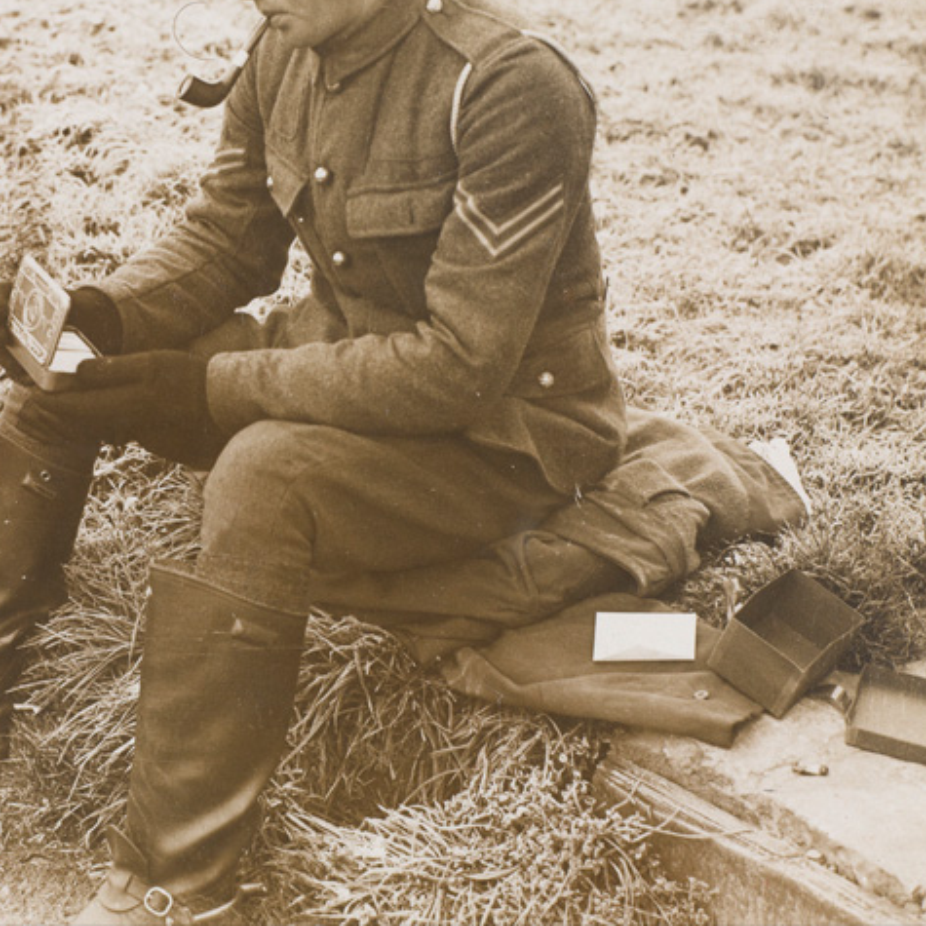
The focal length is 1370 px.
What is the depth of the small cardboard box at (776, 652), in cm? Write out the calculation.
Edge pixels: (826, 588), (742, 694)
Actual span ≈ 25.4 cm
Span in pixels = √((826 - 742)² + (694 - 588)²) = 135 px
Distance from the camera = focal length × actual span / span in pixels = 1370 × 25.4 / 135 = 257.8 cm
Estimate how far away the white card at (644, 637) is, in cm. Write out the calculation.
Edge pixels: (593, 637), (696, 637)
Actual span ≈ 19.5 cm
Span in pixels = 696 - 593 = 103 px
Distance from the camera = focal length × actual span / span in pixels = 1370 × 19.5 / 103 = 259.4 cm
